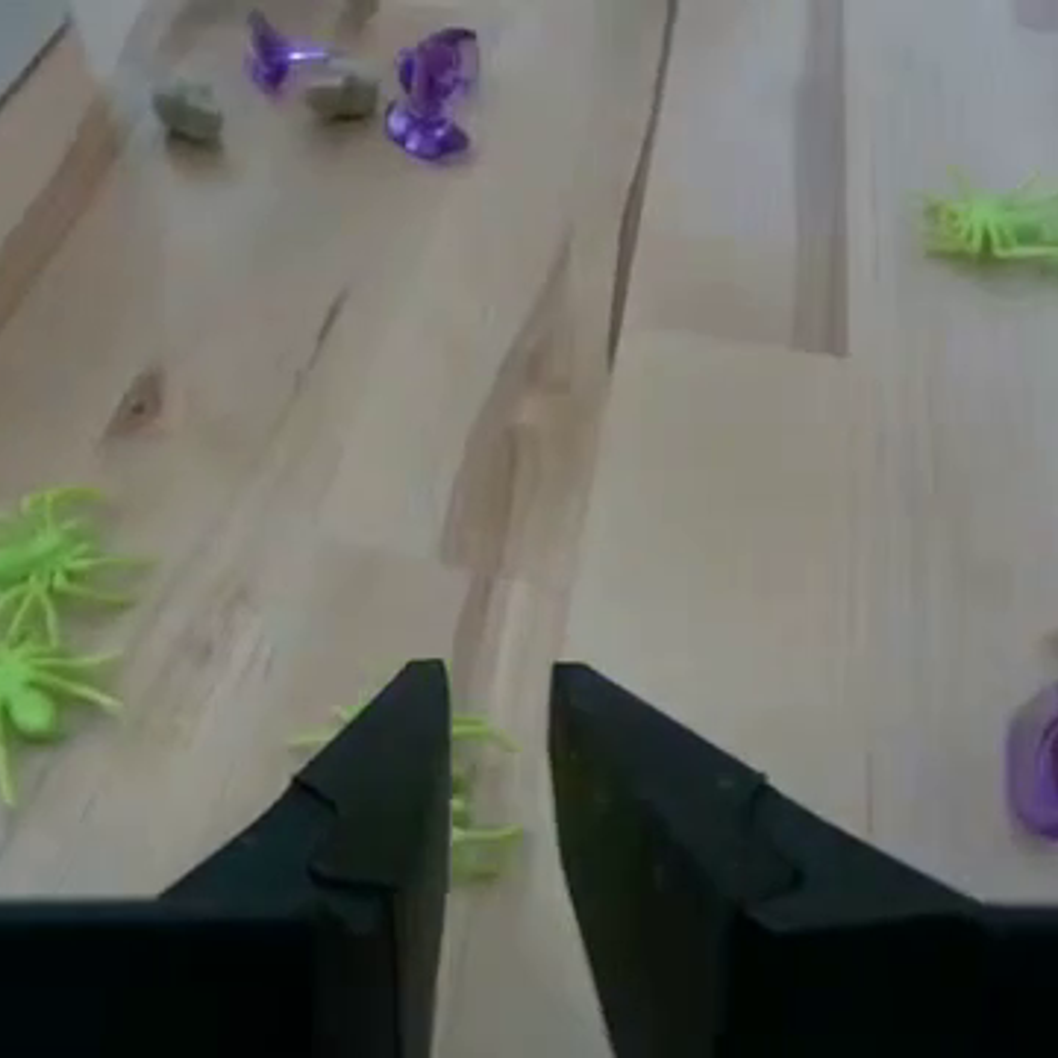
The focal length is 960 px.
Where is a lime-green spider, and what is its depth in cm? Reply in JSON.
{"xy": [988, 224], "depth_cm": 19.2}
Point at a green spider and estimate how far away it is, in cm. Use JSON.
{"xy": [42, 559], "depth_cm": 14.9}
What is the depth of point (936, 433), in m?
0.163
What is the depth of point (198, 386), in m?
0.171
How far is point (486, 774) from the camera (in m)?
0.131
